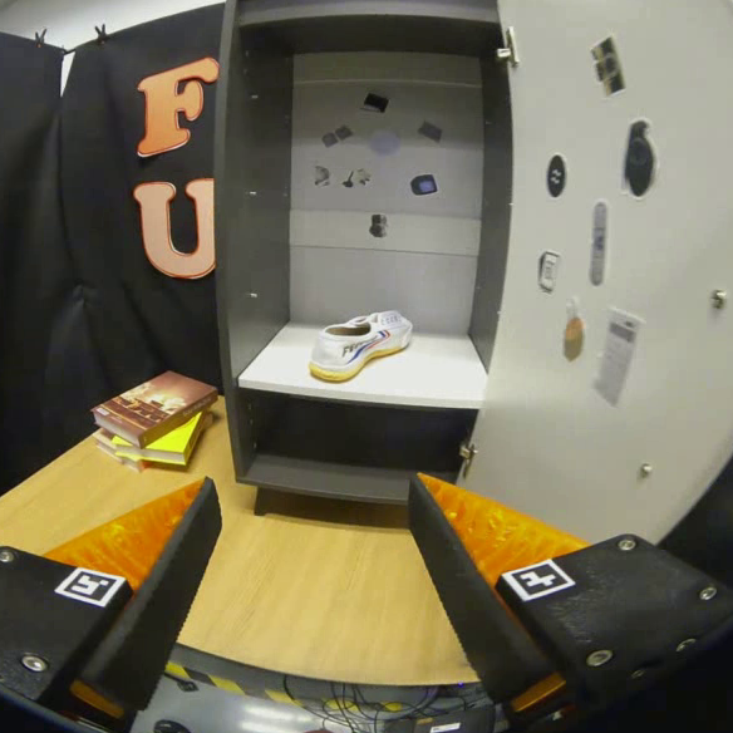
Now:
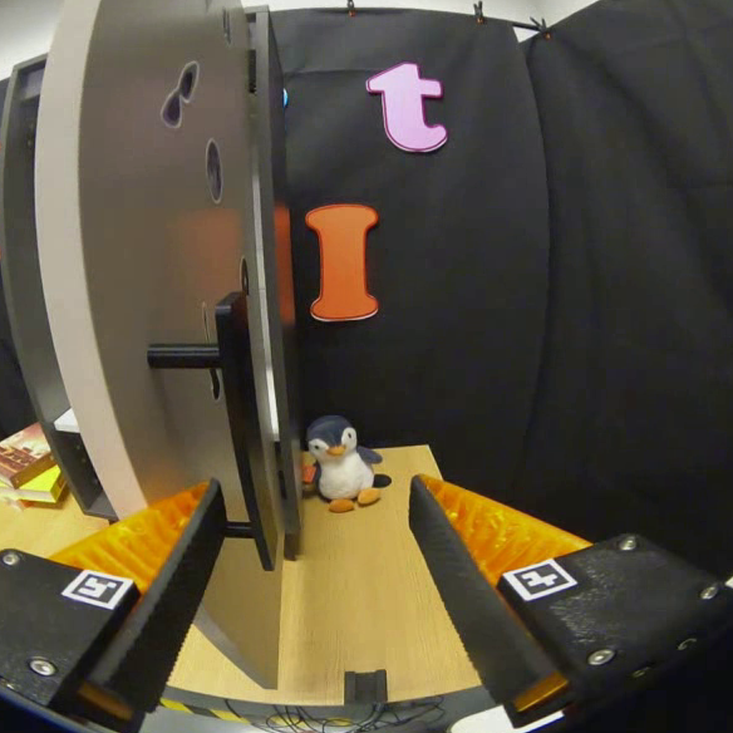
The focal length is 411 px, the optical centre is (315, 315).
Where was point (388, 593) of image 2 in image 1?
hidden
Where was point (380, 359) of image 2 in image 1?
hidden
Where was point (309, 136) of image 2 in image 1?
hidden
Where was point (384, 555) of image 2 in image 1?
hidden
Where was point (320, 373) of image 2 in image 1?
hidden
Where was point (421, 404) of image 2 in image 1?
hidden
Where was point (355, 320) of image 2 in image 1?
hidden
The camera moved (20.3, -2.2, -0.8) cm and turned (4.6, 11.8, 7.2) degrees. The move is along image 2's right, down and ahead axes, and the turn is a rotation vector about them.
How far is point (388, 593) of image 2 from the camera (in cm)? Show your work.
In image 1: hidden, so can't triangulate
Estimated depth ≈ 47.2 cm
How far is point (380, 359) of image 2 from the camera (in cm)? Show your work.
In image 1: hidden, so can't triangulate
Estimated depth ≈ 104.4 cm
